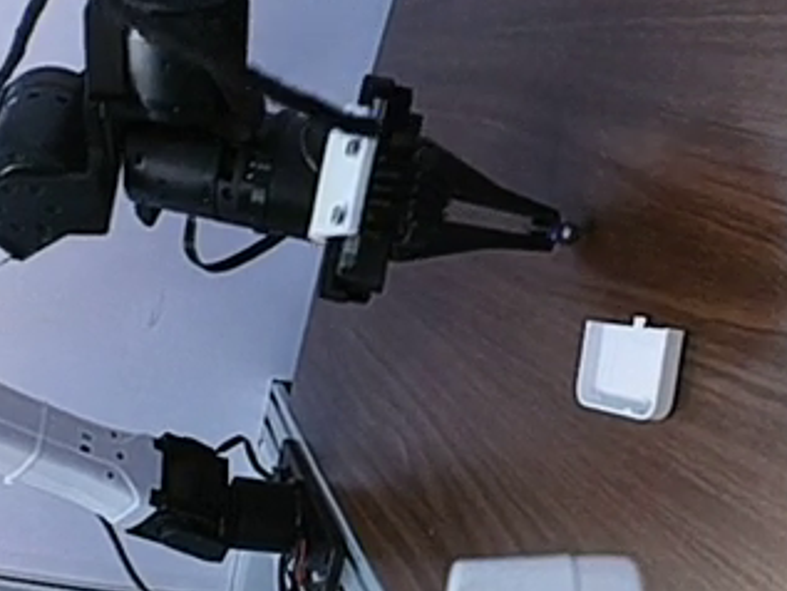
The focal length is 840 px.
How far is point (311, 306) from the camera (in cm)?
79.8
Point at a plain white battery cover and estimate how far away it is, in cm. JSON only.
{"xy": [631, 361], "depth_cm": 33.9}
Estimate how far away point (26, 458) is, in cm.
51.2
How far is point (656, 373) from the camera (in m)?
0.321
